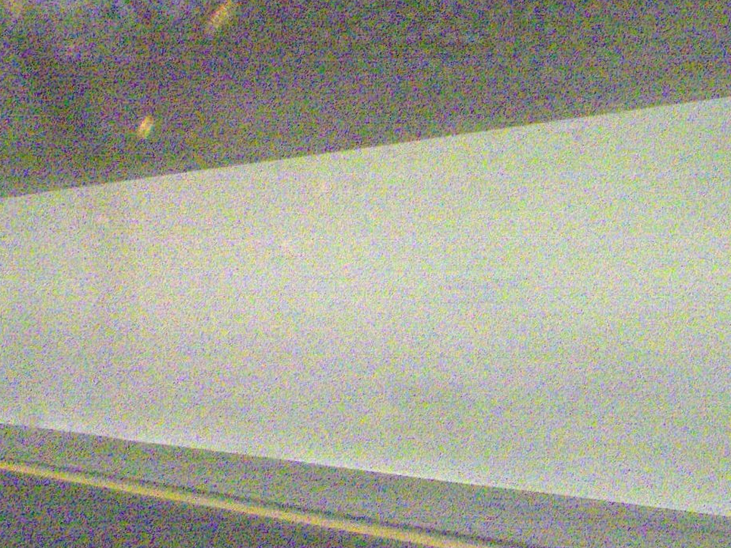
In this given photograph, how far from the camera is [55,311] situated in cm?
1069

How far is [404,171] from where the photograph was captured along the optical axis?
7.26 meters

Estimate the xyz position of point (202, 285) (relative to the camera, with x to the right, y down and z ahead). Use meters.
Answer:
(-1.86, 0.13, 9.07)

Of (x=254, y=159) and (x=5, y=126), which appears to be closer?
(x=254, y=159)

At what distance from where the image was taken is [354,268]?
7736 mm

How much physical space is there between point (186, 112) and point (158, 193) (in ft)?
3.71

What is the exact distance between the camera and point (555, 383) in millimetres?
6417

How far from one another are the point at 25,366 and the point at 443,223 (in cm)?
671

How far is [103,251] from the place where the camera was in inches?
396

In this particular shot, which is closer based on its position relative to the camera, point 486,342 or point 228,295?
point 486,342

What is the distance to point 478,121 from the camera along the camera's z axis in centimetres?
670

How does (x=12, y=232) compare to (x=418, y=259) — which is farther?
(x=12, y=232)

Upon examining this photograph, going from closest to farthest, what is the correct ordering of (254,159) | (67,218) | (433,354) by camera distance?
1. (433,354)
2. (254,159)
3. (67,218)

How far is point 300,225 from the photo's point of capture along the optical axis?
8.13m

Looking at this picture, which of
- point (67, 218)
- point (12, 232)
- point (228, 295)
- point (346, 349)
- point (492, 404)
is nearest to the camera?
point (492, 404)

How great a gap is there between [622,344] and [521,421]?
1066mm

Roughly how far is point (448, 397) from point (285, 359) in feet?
6.65

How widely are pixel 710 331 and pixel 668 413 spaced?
688mm

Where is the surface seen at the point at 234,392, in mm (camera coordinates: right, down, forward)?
(-1415, 1245, 8543)

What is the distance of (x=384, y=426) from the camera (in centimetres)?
731

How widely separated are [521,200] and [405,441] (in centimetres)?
237

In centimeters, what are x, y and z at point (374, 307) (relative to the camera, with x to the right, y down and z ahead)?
(10, 31, 760)

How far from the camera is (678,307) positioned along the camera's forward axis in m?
5.92
